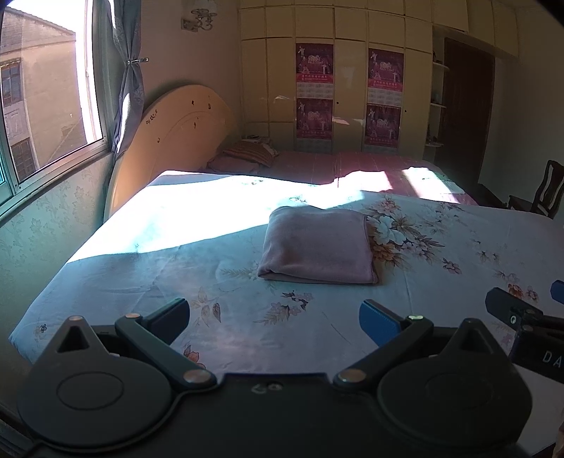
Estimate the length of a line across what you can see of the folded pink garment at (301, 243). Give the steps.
Real span ≈ 23.2 cm
Edge pixels: (263, 241), (370, 247)
Span in the image = √((370 - 263)² + (247 - 241)²) = 107 px
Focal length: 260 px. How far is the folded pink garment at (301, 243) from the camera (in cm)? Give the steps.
Distance = focal length × real span / span in the image = 260 × 23.2 / 107 = 56.4 cm
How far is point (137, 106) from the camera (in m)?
0.99
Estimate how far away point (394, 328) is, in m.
0.10
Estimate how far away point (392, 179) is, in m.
1.65
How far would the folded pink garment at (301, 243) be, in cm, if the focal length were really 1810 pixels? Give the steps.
Distance = focal length × real span / span in the image = 1810 × 23.2 / 107 = 392.4 cm
